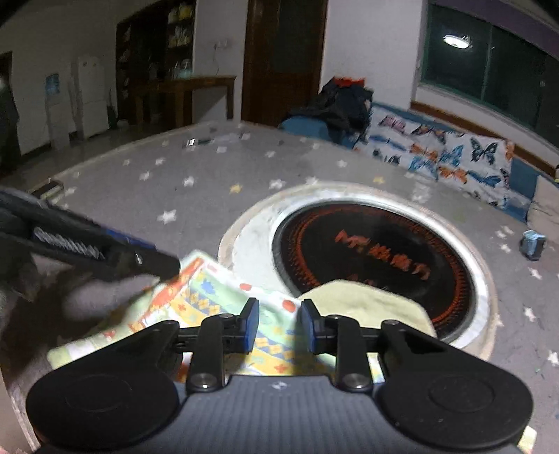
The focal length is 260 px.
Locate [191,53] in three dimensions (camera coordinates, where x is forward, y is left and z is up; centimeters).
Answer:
(242.6, 106.2, 230.0)

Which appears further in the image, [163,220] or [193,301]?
[163,220]

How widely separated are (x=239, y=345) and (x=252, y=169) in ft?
1.160

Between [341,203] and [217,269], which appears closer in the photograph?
[217,269]

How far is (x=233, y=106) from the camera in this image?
253.8cm

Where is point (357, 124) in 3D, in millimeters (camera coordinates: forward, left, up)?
(1633, -552, 822)

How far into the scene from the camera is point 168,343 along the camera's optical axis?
0.074 m

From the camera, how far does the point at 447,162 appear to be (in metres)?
1.441

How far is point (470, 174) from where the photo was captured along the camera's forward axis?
53.75 inches

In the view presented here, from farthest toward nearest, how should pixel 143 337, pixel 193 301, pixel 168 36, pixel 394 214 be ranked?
1. pixel 168 36
2. pixel 394 214
3. pixel 193 301
4. pixel 143 337

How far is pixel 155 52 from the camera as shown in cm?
277.9

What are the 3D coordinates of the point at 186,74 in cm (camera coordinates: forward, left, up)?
(232.5, 102.7, 186.0)

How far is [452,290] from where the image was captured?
0.733 ft

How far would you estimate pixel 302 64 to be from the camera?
1989mm

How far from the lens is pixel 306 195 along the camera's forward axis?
1.164 feet

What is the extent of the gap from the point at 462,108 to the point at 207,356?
2.669 m

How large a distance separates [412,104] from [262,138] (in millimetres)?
1897

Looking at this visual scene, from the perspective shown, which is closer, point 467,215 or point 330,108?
point 467,215

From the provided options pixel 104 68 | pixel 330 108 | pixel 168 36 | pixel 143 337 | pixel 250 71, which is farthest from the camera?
pixel 104 68

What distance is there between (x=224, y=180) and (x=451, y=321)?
0.339 metres

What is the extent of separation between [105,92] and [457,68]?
196.40 inches

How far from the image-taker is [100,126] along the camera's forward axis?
3.272 meters

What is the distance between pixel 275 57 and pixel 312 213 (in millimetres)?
2502
